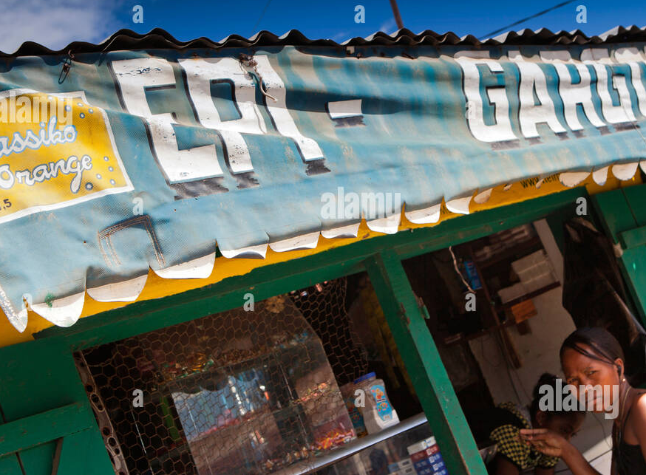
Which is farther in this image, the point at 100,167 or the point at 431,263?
the point at 431,263

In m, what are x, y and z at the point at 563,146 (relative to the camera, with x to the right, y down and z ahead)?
(1.09, -0.41, 2.95)

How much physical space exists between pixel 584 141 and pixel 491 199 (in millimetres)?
642

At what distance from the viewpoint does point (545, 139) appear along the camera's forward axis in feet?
9.61

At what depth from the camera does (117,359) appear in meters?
3.57

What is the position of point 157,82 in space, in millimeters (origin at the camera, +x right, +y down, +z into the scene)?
(-518, -489, 2124)

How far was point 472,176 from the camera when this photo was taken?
8.50 ft

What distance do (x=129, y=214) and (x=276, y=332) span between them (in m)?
2.10

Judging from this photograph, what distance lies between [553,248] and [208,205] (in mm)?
4415

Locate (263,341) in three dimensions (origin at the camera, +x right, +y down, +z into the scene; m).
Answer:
(-0.34, 0.60, 3.83)

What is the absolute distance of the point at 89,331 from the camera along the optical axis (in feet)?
8.44

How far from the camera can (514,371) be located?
6.44 metres

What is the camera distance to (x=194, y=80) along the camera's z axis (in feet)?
7.18

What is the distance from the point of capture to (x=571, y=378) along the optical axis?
349 centimetres

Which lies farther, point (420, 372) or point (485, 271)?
point (485, 271)

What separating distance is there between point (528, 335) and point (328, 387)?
319cm

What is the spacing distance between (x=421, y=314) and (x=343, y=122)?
108 centimetres

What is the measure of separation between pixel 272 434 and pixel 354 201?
72.2 inches

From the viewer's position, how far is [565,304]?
4.38 metres

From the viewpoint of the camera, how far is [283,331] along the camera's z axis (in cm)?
391

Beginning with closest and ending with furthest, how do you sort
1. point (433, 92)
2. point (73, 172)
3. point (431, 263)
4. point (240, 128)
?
point (73, 172)
point (240, 128)
point (433, 92)
point (431, 263)

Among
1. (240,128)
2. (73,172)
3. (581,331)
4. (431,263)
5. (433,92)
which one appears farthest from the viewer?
(431,263)
